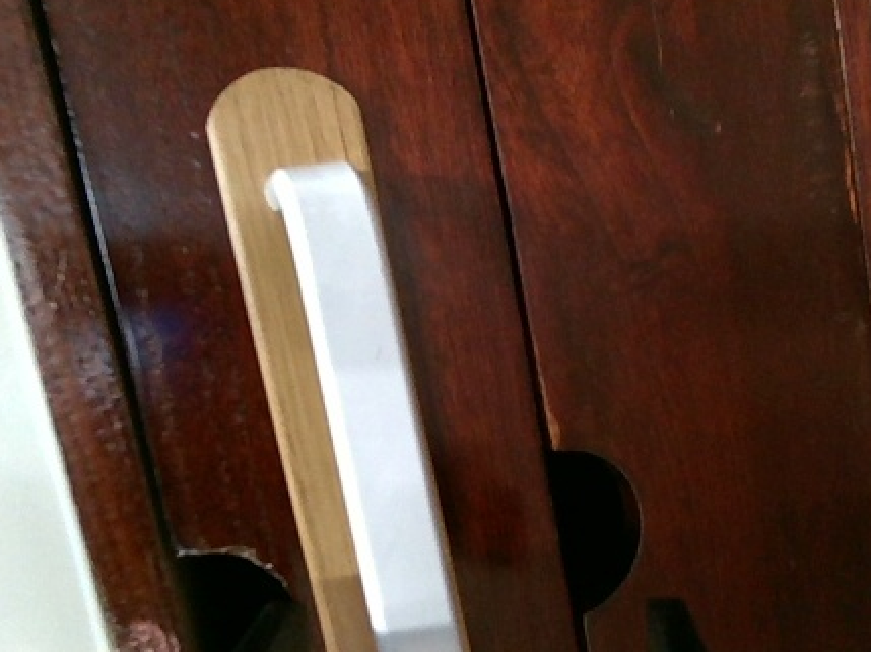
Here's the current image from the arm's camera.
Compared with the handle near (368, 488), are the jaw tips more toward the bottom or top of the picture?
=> bottom
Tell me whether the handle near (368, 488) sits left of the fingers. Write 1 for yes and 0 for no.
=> 1
